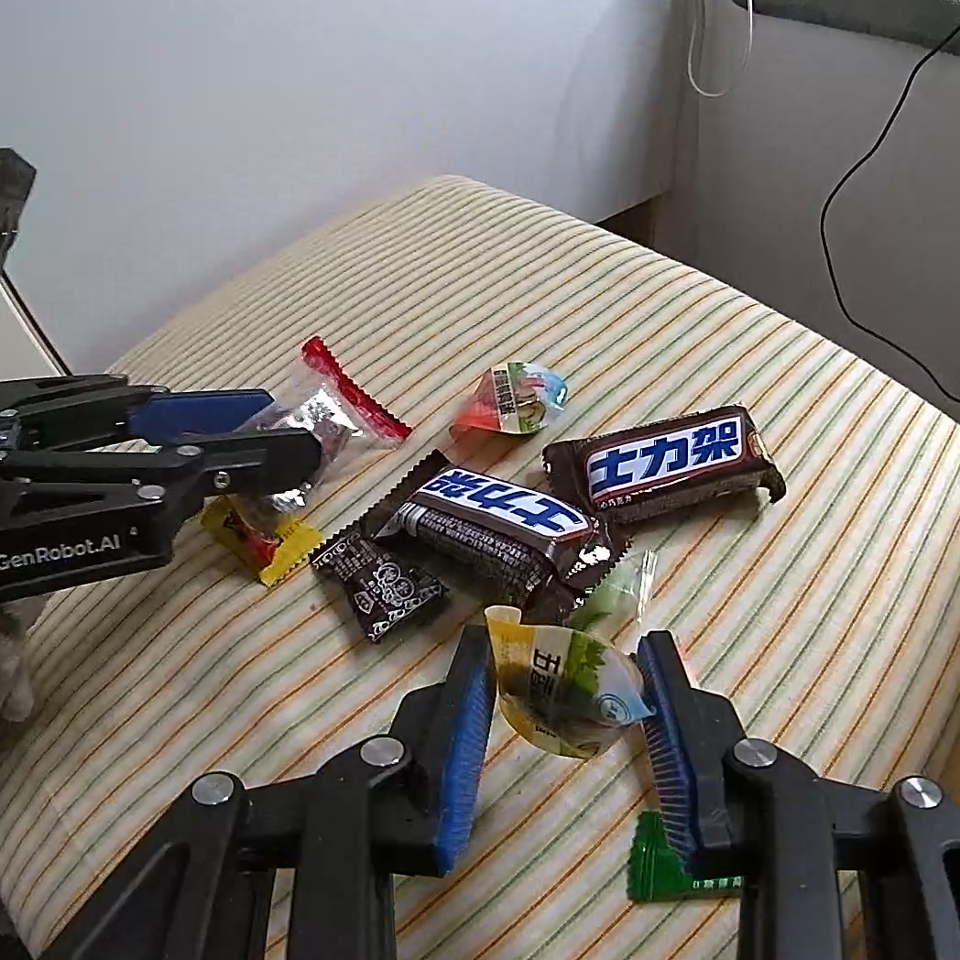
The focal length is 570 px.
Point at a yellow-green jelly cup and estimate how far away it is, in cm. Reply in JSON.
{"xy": [571, 690], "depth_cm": 9.9}
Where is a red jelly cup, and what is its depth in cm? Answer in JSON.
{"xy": [510, 400], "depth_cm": 19.6}
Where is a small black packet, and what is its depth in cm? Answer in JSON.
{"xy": [382, 587], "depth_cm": 16.8}
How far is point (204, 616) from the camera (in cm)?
16.8
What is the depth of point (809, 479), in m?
0.192
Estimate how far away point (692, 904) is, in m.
0.119
